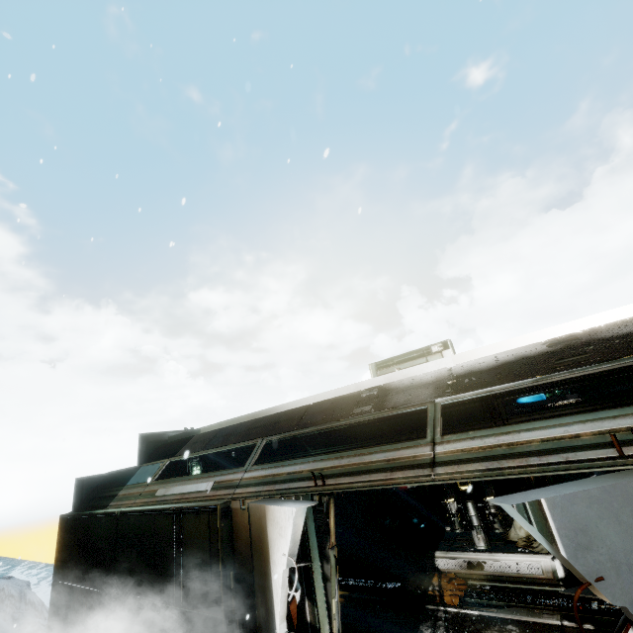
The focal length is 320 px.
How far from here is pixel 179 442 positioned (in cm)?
1083

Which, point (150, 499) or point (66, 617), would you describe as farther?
point (66, 617)

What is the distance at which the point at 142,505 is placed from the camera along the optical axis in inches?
272

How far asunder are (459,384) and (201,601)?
5.49 meters

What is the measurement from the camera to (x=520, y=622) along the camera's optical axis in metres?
6.06

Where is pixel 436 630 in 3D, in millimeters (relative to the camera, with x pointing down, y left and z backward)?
(6228, -2383, -6277)

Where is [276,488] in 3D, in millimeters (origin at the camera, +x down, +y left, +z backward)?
(2719, 635, -5016)

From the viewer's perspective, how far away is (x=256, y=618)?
4.17 m

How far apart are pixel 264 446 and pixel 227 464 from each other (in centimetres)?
177

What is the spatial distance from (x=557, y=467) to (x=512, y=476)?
1.30 feet

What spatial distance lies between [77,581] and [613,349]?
468 inches

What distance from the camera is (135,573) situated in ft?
20.5

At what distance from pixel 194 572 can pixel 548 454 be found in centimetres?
560

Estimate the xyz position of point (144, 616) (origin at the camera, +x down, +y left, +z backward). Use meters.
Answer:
(5.49, 3.14, -5.79)

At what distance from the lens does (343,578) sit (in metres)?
9.36

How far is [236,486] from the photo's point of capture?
5652 millimetres

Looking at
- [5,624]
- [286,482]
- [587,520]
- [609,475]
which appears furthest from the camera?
[5,624]

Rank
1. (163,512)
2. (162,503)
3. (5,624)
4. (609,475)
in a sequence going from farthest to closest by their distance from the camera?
1. (5,624)
2. (162,503)
3. (163,512)
4. (609,475)

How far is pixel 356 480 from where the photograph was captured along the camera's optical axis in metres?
4.24

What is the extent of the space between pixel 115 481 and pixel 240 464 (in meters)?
5.73

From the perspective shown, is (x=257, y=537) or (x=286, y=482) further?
(x=286, y=482)

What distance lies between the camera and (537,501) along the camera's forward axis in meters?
2.23

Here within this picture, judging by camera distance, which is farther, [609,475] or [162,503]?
[162,503]
